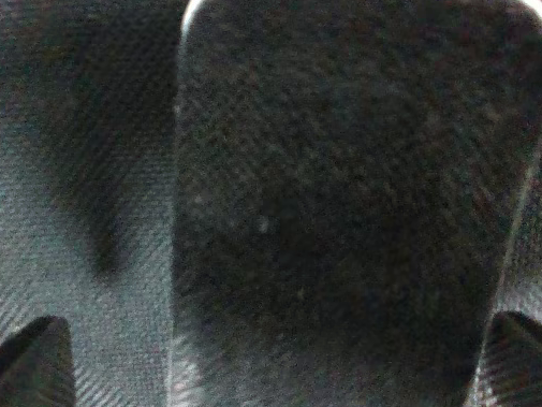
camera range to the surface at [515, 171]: 0.098 meters
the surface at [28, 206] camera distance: 0.137 meters
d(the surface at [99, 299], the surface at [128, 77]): 0.052 meters
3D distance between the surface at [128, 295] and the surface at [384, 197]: 0.069 meters
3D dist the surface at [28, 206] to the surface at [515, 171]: 0.096 meters
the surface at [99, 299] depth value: 0.145 meters
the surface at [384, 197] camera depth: 0.100 meters
